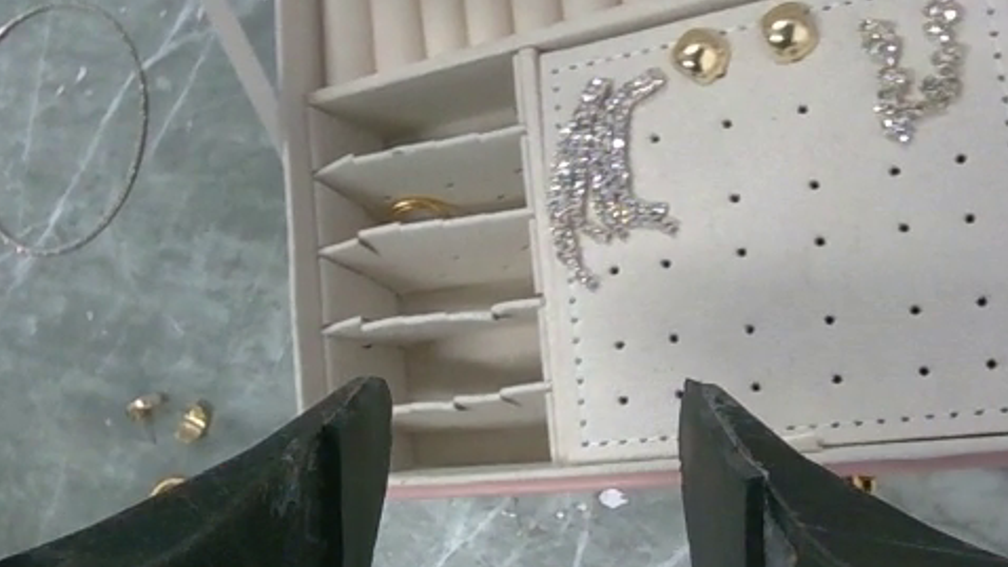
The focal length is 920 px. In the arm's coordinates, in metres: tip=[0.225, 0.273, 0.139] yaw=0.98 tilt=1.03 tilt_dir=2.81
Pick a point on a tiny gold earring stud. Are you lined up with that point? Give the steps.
Tiny gold earring stud: pixel (791, 32)
Where the gripper would land if lowered straight down: (638, 401)
Error right in the image ≈ 0.034 m
Error up in the image ≈ 0.077 m
Image right, in the arm's axes = (cos(yaw), sin(yaw)) = (cos(0.98), sin(0.98)) = (0.557, 0.830)
Image up, in the arm's axes = (-sin(yaw), cos(yaw)) = (-0.830, 0.557)
Move = error right × image right + error up × image up = 0.034 × (0.557, 0.830) + 0.077 × (-0.830, 0.557) = (-0.045, 0.071) m
New position = tip + move = (0.225, 0.273) + (-0.045, 0.071) = (0.180, 0.344) m
Distance to move = √((-0.045)² + 0.071²) = 0.084 m
Lined up (within 0.02 m)? 0.084 ≥ 0.02, so no
